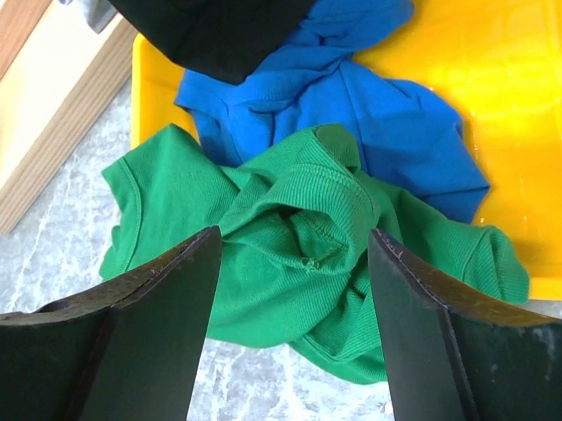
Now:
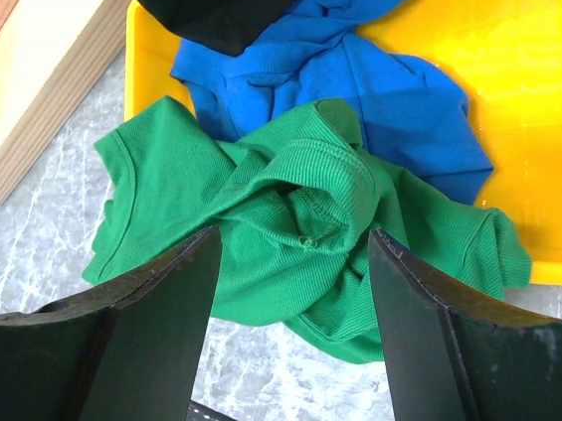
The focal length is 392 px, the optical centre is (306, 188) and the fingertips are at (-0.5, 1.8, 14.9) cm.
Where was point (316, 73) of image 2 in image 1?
[315, 99]
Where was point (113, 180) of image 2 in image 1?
[120, 206]
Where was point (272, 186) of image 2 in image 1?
[274, 209]
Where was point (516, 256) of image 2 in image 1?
[514, 272]
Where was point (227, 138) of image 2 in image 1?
[230, 163]
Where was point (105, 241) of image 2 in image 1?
[112, 266]
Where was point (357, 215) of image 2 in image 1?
[356, 236]
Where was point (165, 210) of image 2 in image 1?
[171, 235]
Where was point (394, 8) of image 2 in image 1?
[388, 35]
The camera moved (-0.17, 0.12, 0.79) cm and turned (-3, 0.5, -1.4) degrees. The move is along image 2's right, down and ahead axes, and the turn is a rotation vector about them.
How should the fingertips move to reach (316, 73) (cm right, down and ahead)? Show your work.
Same point in image 1: (315, 99)
Lens distortion: small
With the camera's turn undone = (315, 99) rotated by (3, -0.5, 1.4) degrees = (314, 77)
Disparity in y = 77 - 73 = 4 px, too small to triangulate
Depth ≈ 31.1 cm
Right of the camera = (x - centre x) · depth / focal length = (316 - 306) · 31.1 / 392 = 0.8 cm
Down from the camera = (y - centre y) · depth / focal length = (73 - 188) · 31.1 / 392 = -9.1 cm
Offset = (right, down, depth) - fingertips = (0.8, -9.1, 31.1) - (-0.5, 1.8, 14.9) = (1.3, -10.9, 16.2) cm
Between the fingers? no
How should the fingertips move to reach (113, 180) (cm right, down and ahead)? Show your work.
Same point in image 1: (120, 206)
Lens distortion: small
With the camera's turn undone = (120, 206) rotated by (3, -0.5, 1.4) degrees = (116, 181)
Disparity in x = 116 - 113 = 3 px, too small to triangulate
Depth ≈ 32.8 cm
Right of the camera = (x - centre x) · depth / focal length = (113 - 306) · 32.8 / 392 = -16.1 cm
Down from the camera = (y - centre y) · depth / focal length = (180 - 188) · 32.8 / 392 = -0.7 cm
Offset = (right, down, depth) - fingertips = (-16.1, -0.7, 32.8) - (-0.5, 1.8, 14.9) = (-15.6, -2.5, 17.9) cm
Between the fingers? no
